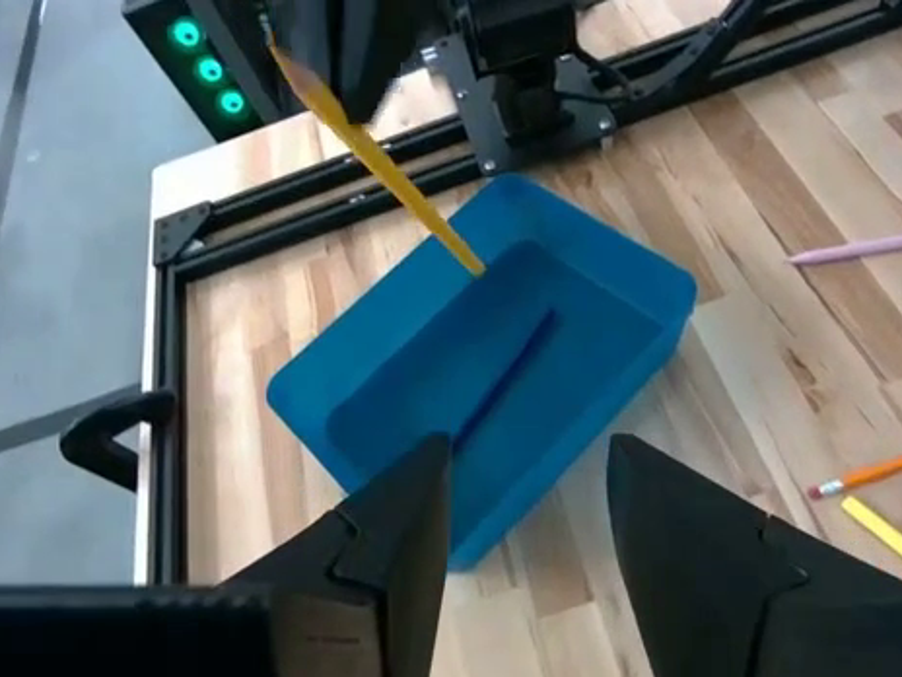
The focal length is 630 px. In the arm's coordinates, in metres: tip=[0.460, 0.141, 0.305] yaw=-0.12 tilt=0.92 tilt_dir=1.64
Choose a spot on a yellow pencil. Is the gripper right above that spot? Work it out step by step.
Yellow pencil: at (869, 518)
Going straight down, the gripper lands at: (637, 659)
Offset right in the picture ≈ 0.146 m
Offset up in the picture ≈ 0.072 m
Picture right, in the arm's axes = (cos(yaw), sin(yaw)) = (cos(-0.12), sin(-0.12)) = (0.993, -0.120)
Picture up, in the arm's axes = (-sin(yaw), cos(yaw)) = (0.120, 0.993)
Move = offset right * picture right + offset up * picture up = 0.146 * (0.993, -0.120) + 0.072 * (0.120, 0.993) = (0.154, 0.054) m
New position = tip + move = (0.460, 0.141) + (0.154, 0.054) = (0.614, 0.195) m
Length of the move = sqrt(0.154^2 + 0.054^2) = 0.163 m
Lined up (within 0.02 m)? 0.163 >= 0.02, so no
